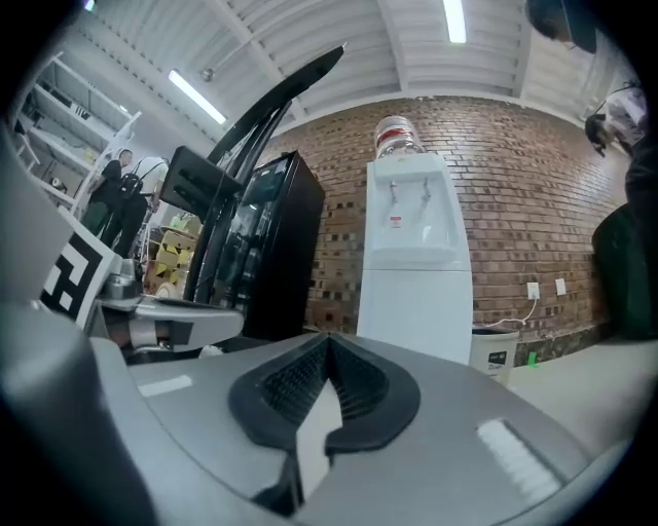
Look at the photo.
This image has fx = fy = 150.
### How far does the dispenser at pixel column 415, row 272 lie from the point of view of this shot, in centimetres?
approx. 37.3 centimetres

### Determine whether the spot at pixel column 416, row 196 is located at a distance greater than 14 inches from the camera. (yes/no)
yes

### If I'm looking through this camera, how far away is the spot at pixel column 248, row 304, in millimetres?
approx. 531 millimetres

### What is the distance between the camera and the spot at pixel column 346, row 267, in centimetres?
approx. 87.7 centimetres

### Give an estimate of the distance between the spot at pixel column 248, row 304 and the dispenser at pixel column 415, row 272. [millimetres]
approx. 568 millimetres

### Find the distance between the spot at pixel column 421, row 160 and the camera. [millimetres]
approx. 453 millimetres

